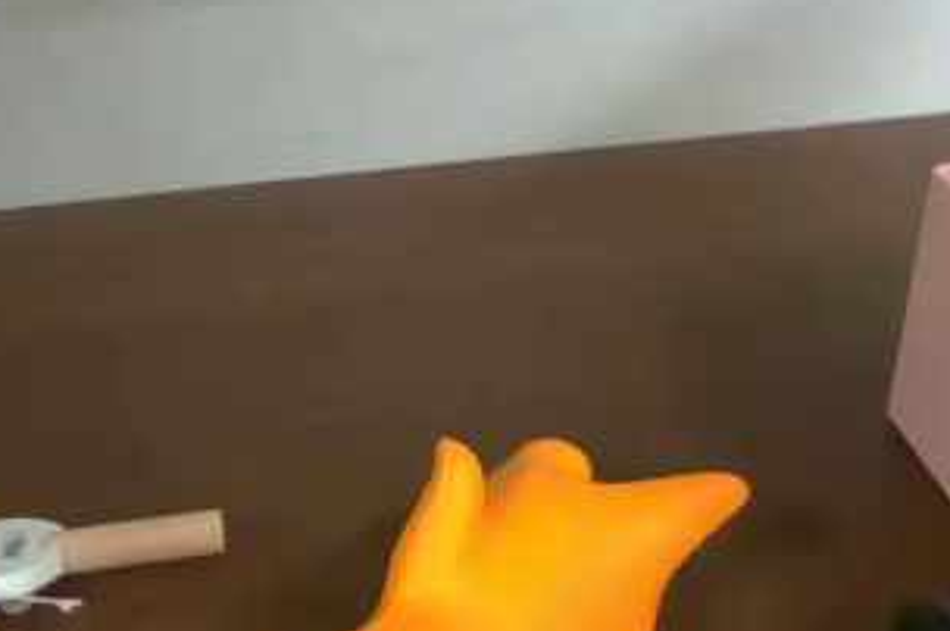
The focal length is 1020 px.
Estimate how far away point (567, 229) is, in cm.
53.2
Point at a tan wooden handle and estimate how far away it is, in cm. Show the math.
Location: (167, 538)
Opposite edges: (62, 552), (223, 530)
Size in the image = sqrt((223 - 62)**2 + (552 - 530)**2) = 162 px
True size ~ 5.3 cm
Distance = focal length * true size / size in the image = 1020 * 5.3 / 162 = 33.4 cm
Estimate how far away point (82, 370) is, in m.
0.46
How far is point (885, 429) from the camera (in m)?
0.37
